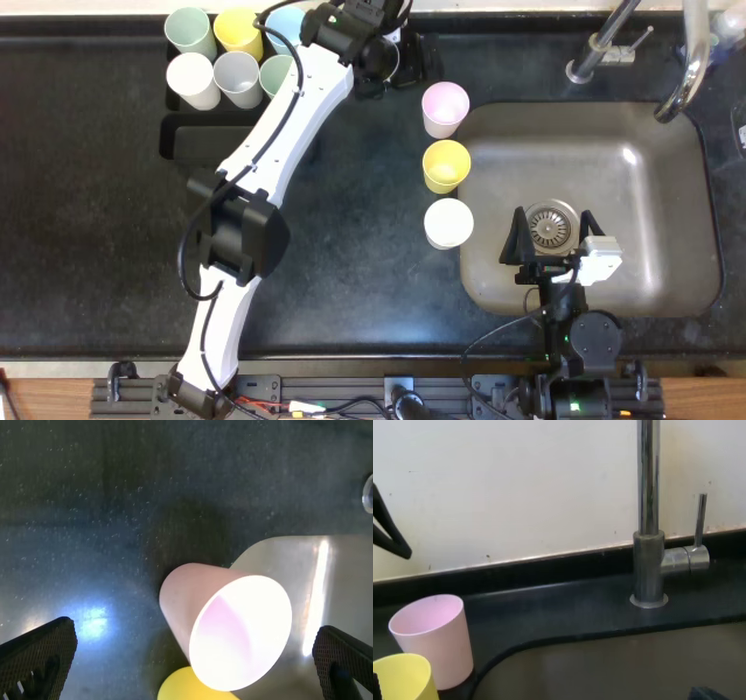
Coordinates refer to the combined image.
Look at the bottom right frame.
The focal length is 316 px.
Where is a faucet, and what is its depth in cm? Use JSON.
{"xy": [647, 515], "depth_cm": 36.9}
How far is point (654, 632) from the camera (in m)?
0.369
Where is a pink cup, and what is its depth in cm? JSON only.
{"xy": [431, 640], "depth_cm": 30.0}
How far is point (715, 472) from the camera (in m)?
0.456
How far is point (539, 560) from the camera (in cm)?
50.3
